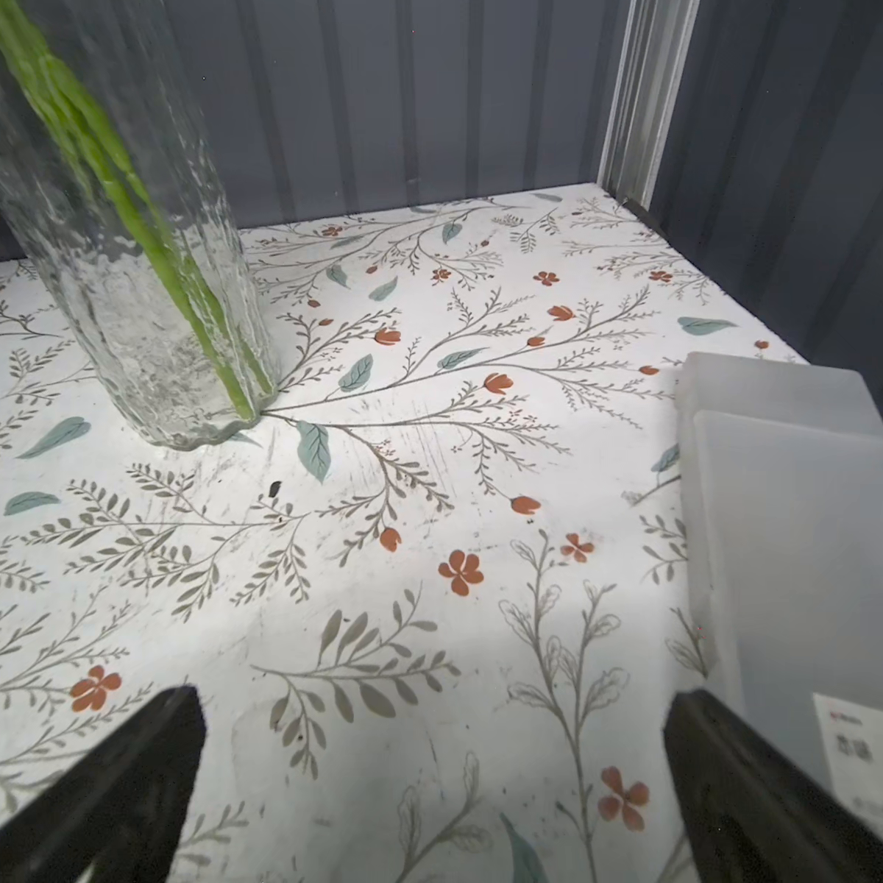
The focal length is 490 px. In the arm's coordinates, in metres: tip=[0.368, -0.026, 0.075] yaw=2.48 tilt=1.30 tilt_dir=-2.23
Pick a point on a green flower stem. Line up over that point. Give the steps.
Green flower stem: at (65, 105)
Going straight down, the gripper lands at: (445, 806)
Error right in the picture: about -0.110 m
Error up in the picture: about 0.132 m
Picture right, in the arm's axes = (cos(yaw), sin(yaw)) = (cos(2.48), sin(2.48)) = (-0.789, 0.614)
Picture up, in the arm's axes = (-sin(yaw), cos(yaw)) = (-0.614, -0.789)
Move = error right * picture right + error up * picture up = -0.110 * (-0.789, 0.614) + 0.132 * (-0.614, -0.789) = (0.006, -0.172) m
Target = tip + move = (0.368, -0.026) + (0.006, -0.172) = (0.374, -0.198) m
Distance to move = sqrt(0.006^2 + (-0.172)^2) = 0.172 m
Lined up before moving (within 0.02 m)? 0.172 >= 0.02, so no
